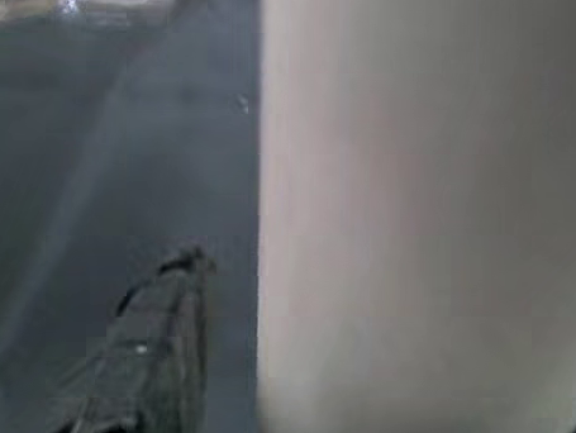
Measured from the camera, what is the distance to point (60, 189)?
0.284 m

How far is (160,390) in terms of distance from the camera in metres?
0.066

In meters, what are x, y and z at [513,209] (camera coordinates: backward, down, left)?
(-0.043, -0.001, -0.019)

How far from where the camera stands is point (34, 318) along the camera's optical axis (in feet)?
0.719

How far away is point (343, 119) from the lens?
4.5cm

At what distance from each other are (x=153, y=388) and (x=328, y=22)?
4.8 cm

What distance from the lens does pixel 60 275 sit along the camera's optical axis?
0.237m

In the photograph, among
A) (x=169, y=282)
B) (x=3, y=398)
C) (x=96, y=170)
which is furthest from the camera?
(x=96, y=170)

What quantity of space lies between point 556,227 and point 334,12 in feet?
0.086

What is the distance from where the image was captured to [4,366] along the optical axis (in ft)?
0.663

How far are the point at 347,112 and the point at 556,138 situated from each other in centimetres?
1.7

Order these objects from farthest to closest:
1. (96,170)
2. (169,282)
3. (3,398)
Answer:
(96,170) → (3,398) → (169,282)

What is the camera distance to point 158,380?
66 mm

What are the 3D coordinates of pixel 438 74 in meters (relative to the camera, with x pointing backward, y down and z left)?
(-0.041, -0.011, -0.012)

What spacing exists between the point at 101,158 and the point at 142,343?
259mm

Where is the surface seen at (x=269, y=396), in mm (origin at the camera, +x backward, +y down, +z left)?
(-67, 24, 2)

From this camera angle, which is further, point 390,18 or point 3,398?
point 3,398

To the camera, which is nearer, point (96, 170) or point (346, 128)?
point (346, 128)

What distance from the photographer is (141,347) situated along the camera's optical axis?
0.226ft

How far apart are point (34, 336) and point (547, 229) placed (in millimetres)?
216

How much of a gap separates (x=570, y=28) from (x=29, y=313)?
23.2 centimetres

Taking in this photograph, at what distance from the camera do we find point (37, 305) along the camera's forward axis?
0.224 m

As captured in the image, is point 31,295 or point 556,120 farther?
point 31,295
